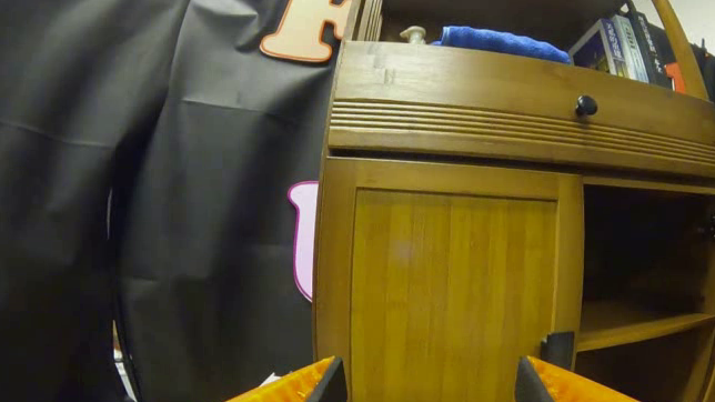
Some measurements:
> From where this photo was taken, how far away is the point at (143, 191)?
21 in
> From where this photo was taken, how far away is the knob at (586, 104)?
12 in
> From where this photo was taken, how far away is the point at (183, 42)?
24 in
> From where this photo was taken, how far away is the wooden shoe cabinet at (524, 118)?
13 in
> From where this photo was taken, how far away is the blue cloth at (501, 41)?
14 in
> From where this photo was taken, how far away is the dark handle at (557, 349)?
10 in
